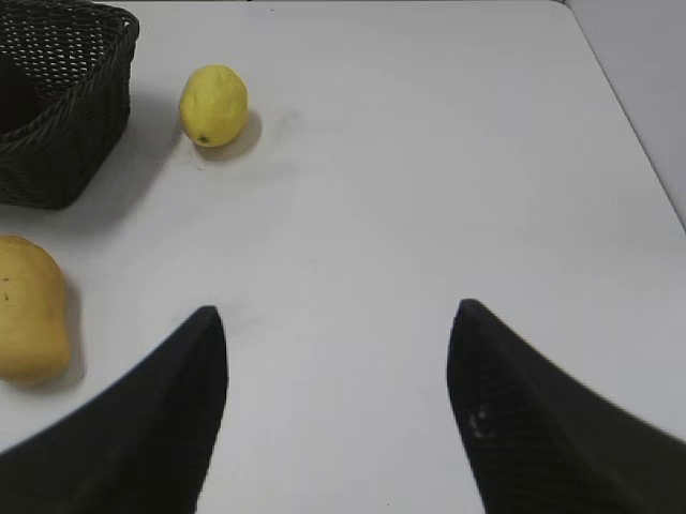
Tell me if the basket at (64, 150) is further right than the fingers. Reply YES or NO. NO
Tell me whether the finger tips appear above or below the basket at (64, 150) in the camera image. below
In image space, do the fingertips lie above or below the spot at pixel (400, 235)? below
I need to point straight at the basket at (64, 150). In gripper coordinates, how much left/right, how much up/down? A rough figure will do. 20 centimeters to the left, 3 centimeters down
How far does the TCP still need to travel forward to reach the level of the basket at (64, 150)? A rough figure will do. 29 centimeters
